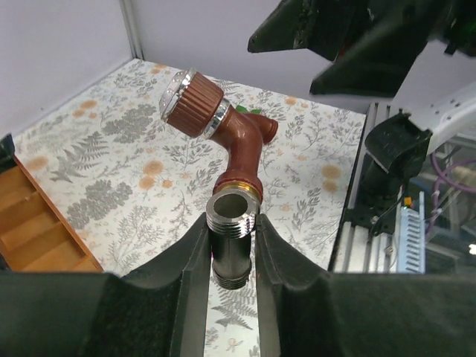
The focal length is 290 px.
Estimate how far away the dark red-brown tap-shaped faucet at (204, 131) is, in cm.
17.6
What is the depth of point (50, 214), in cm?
48.5
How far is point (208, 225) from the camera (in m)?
0.123
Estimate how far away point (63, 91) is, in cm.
73.6
